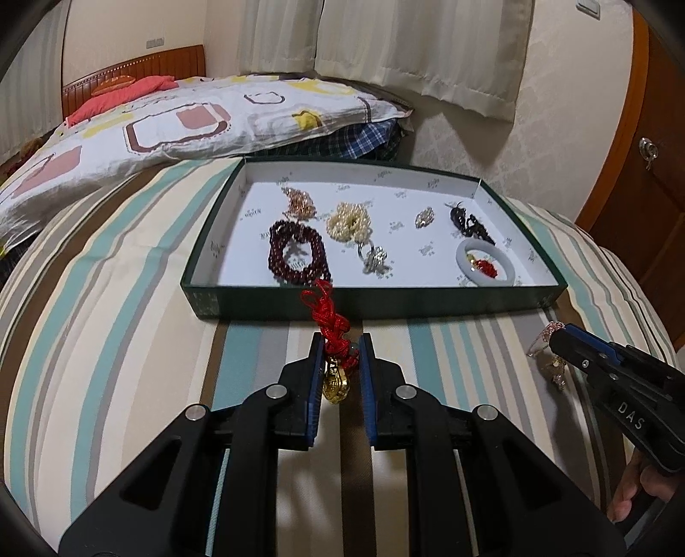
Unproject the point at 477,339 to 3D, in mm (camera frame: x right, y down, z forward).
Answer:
(102, 47, 179)

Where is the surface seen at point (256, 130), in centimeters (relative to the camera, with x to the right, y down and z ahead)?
(-20.2, -34.3, 52.5)

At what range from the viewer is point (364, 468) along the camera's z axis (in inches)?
4.38

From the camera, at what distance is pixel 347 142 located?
0.73 m

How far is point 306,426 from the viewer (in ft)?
0.21

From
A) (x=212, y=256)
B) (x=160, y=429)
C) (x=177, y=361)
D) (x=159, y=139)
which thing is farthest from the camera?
(x=159, y=139)

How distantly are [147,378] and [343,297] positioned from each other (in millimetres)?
137

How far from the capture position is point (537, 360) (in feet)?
0.55

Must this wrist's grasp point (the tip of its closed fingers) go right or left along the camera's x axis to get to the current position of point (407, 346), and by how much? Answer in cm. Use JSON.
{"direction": "right", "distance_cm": 4.4}

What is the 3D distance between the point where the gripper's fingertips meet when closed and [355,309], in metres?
0.04

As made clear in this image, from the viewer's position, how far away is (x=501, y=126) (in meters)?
0.64

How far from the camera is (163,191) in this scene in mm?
274

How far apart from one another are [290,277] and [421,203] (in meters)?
0.20

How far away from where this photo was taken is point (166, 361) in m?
0.14

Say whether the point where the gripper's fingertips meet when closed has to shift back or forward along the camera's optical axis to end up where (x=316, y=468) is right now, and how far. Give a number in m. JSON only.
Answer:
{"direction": "back", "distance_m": 0.022}

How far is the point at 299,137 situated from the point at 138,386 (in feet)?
2.10

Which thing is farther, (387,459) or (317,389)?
(387,459)

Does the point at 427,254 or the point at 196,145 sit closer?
the point at 427,254

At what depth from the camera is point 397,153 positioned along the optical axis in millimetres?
976

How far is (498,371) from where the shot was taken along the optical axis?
6.29 inches

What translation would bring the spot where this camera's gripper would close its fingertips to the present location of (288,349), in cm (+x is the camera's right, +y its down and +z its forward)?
(-3.3, 1.0, 2.7)

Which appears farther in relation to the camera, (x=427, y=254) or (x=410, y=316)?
(x=427, y=254)

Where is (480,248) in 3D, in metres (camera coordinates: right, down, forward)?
(0.149, -0.031, 0.257)

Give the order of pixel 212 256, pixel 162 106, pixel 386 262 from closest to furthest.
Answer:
1. pixel 212 256
2. pixel 386 262
3. pixel 162 106

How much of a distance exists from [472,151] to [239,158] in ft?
2.48

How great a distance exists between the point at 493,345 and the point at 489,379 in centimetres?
3.2

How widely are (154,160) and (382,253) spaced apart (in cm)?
46.2
